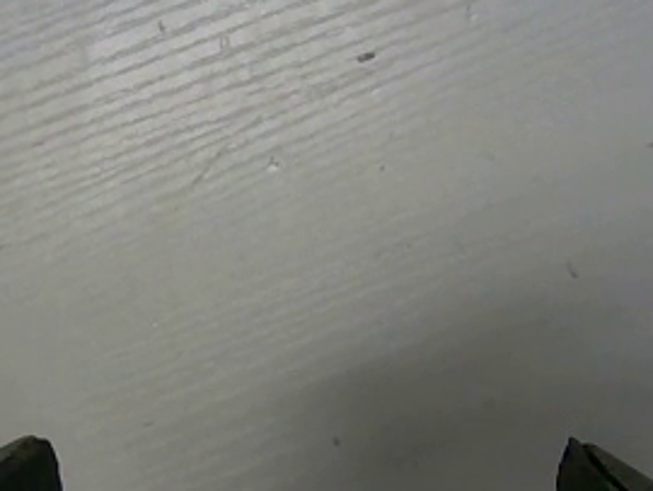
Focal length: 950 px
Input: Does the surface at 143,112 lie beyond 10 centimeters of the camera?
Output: Yes
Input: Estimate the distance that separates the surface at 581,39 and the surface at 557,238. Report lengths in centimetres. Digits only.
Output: 4.8
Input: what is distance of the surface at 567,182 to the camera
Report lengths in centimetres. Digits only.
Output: 23.8
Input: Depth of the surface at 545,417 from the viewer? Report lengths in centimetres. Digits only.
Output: 24.3
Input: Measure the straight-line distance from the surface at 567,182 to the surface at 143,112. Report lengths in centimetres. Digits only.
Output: 10.7
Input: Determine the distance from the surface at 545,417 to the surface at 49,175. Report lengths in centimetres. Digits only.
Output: 14.2
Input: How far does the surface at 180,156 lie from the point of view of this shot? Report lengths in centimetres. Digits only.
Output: 24.5
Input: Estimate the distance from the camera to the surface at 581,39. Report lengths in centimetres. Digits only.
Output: 23.5
